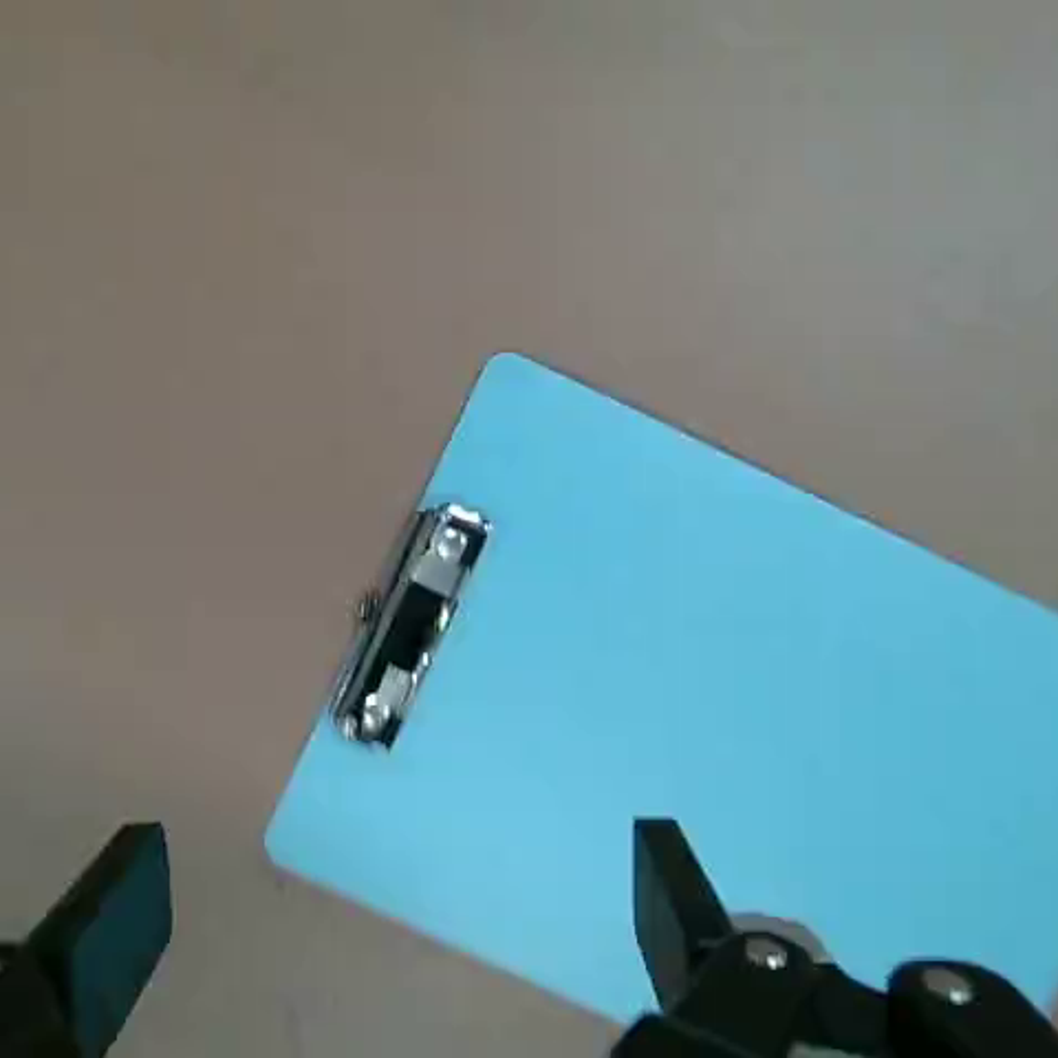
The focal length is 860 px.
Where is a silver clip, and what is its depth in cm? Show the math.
Pixel: (404, 616)
Edge pixels: (346, 737), (454, 505)
Apparent size = √((454 − 346)² + (737 − 505)²) = 256 px
Actual size ≈ 10.0 cm
Distance = focal length × actual size / apparent size = 860 × 10.0 / 256 = 33.6 cm
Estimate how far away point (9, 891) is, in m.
0.345
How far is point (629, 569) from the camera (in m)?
0.327
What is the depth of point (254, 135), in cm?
31.9
